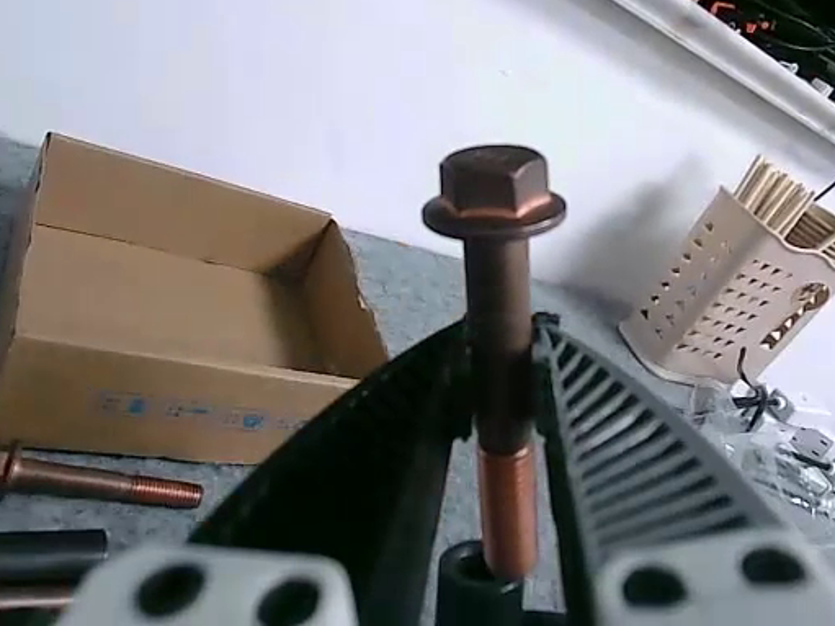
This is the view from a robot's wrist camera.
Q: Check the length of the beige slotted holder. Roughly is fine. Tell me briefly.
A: Lengthwise, the beige slotted holder comes in at around 23 cm.
